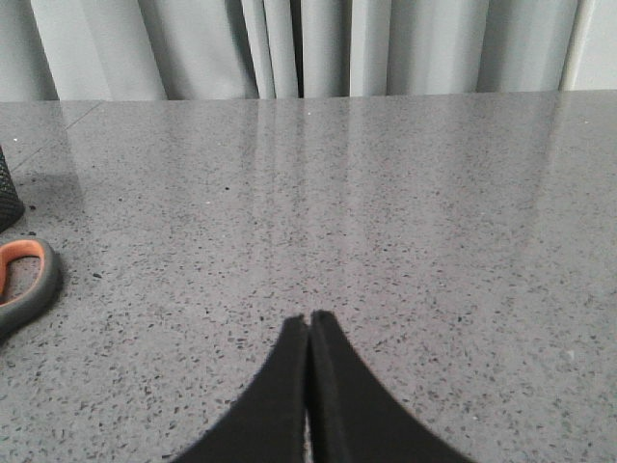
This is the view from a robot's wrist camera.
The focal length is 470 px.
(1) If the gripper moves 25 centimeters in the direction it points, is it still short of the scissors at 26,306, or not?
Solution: no
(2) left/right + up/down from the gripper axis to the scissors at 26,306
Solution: 13.5 centimeters left, 4.6 centimeters down
